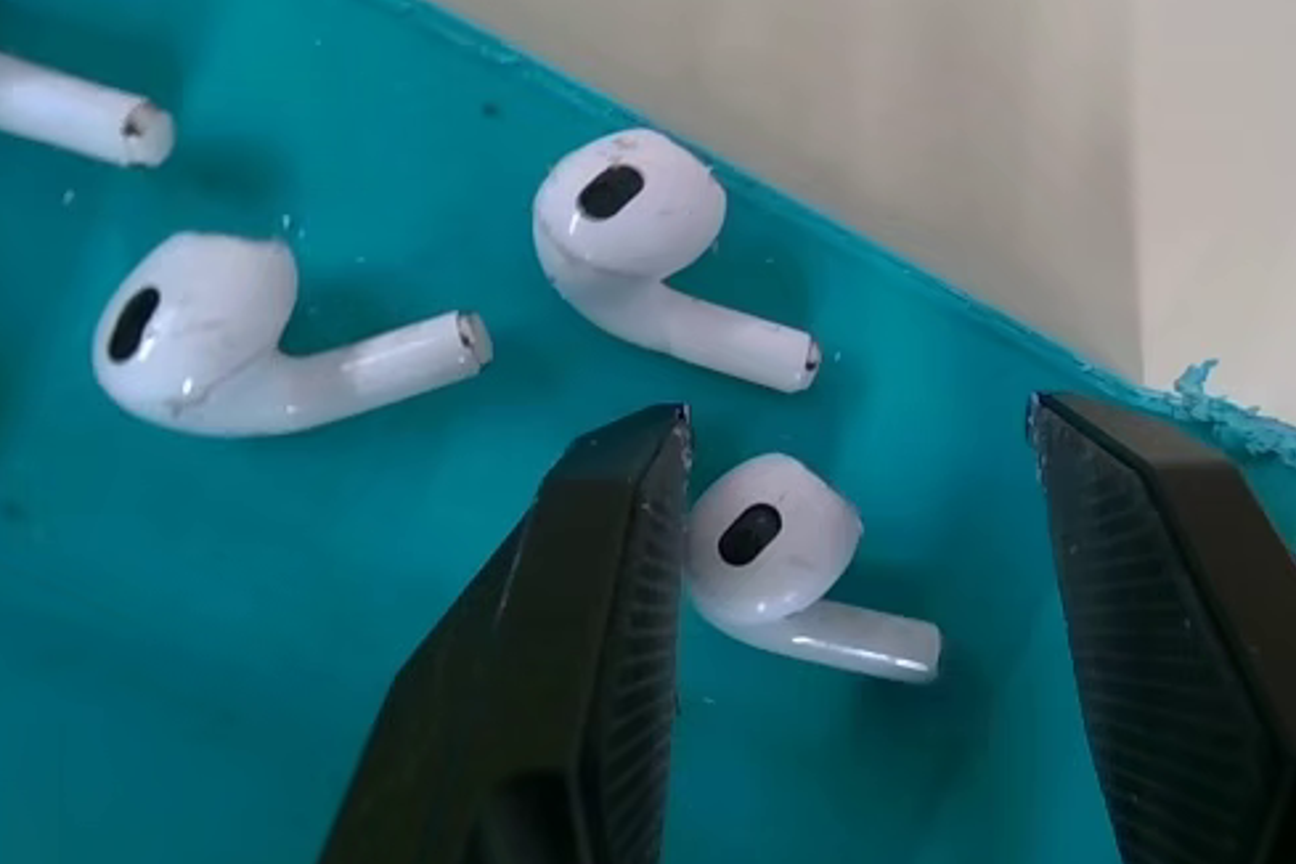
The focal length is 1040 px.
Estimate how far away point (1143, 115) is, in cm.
13.2
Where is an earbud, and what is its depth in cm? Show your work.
Location: (775, 539)
Edge pixels: (706, 490), (896, 680)
Apparent size = √((896 − 706)² + (680 − 490)²) = 269 px
Physical size ≈ 2.9 cm
Distance = focal length × physical size / apparent size = 1040 × 2.9 / 269 = 11.2 cm
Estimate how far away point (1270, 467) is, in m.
0.119
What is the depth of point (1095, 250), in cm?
13.0
